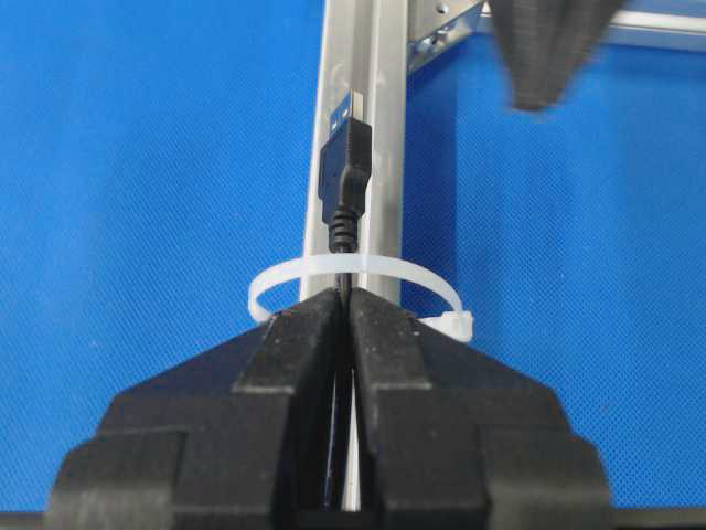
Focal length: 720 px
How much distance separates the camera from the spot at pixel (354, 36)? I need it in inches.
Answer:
Close to 10.3in.
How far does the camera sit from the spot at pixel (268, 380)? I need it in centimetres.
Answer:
Its depth is about 10.1cm.
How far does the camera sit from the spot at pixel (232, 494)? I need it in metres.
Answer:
Close to 0.079m.
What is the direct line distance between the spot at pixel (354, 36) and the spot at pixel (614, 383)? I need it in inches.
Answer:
It's about 5.9in.
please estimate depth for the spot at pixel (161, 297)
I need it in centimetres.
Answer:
Its depth is about 23.7cm.
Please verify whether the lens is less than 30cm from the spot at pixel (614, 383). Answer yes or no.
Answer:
yes
